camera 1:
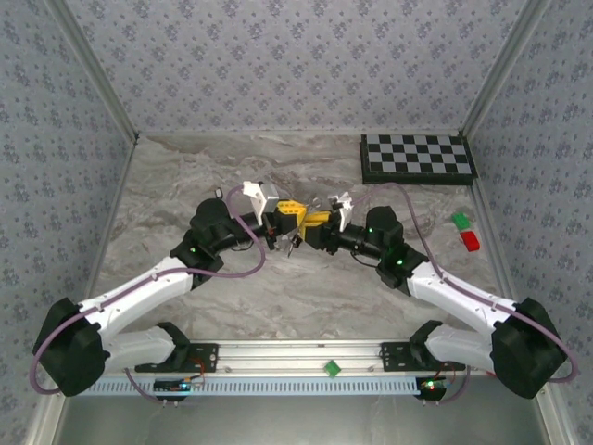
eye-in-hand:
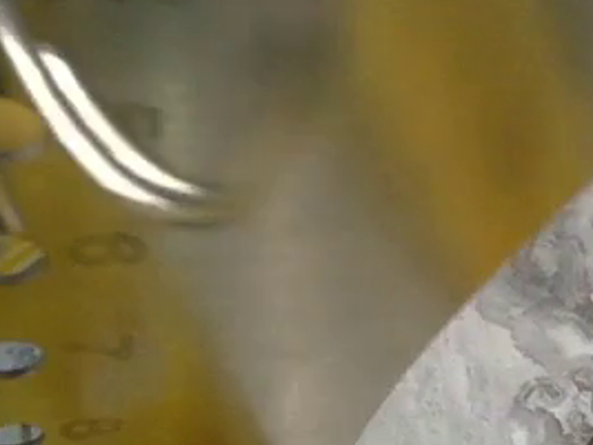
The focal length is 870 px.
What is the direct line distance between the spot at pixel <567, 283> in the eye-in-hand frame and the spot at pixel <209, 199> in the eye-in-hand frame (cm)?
44
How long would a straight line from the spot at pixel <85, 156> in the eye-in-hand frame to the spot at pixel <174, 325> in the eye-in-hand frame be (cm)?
2
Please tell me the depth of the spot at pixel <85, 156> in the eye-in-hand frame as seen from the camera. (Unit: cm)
7
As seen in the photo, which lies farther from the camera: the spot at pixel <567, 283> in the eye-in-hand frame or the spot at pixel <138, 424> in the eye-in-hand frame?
spot at pixel <567, 283> in the eye-in-hand frame
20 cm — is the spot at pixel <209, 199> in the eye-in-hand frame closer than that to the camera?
Yes
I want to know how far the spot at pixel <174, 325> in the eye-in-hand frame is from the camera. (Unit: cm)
8
